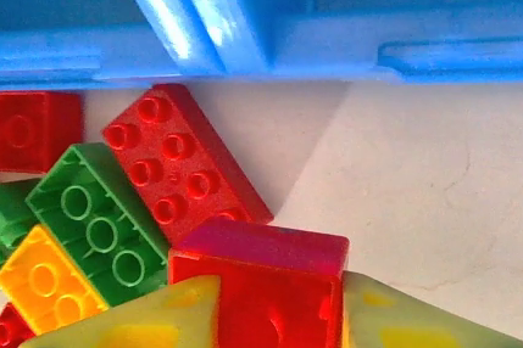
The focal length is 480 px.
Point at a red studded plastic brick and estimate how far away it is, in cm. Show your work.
Pixel: (176, 160)
Opposite edges: (143, 200), (223, 145)
Size in the image = √((223 - 143)² + (200 - 145)²) = 97 px
Real size ≈ 3.5 cm
Distance = focal length · real size / size in the image = 480 · 3.5 / 97 = 17.3 cm
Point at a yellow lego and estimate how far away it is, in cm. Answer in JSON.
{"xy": [40, 280], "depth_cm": 18.4}
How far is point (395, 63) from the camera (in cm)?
11.6
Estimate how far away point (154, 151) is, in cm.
17.2
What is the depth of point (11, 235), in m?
0.180
